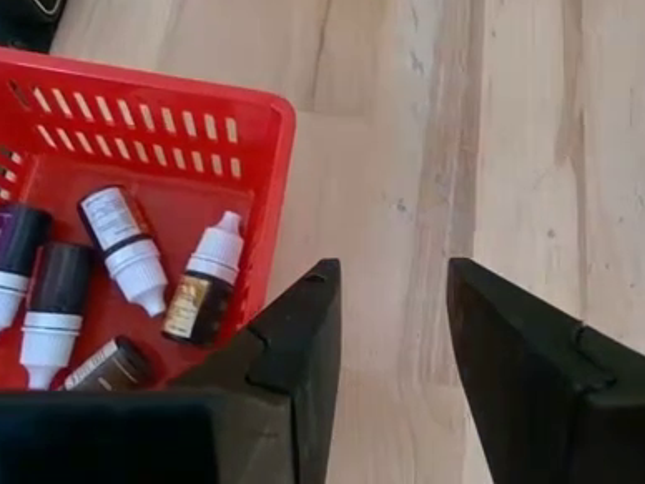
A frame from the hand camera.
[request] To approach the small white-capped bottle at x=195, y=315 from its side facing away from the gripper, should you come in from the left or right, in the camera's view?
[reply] Left
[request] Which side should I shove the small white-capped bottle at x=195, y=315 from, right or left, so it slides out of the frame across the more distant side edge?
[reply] Left
